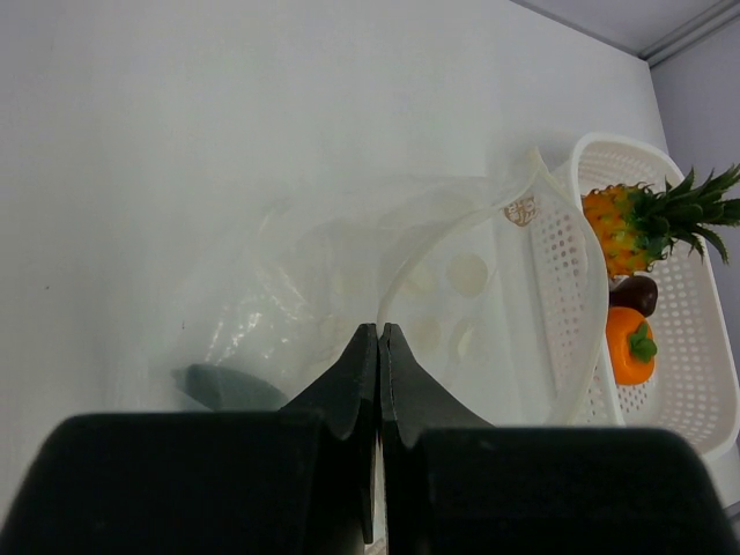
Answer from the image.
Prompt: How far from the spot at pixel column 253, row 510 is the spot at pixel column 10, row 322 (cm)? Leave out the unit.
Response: 32.7

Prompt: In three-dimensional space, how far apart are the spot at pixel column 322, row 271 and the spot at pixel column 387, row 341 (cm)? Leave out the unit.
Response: 26.6

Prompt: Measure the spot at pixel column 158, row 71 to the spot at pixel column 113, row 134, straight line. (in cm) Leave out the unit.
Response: 6.7

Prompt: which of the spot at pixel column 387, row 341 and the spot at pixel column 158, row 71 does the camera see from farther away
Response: spot at pixel column 158, row 71

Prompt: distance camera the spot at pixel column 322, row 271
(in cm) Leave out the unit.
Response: 38.5

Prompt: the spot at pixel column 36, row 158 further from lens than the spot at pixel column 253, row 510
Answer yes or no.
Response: yes

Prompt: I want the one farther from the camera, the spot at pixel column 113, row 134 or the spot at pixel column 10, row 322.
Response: spot at pixel column 113, row 134

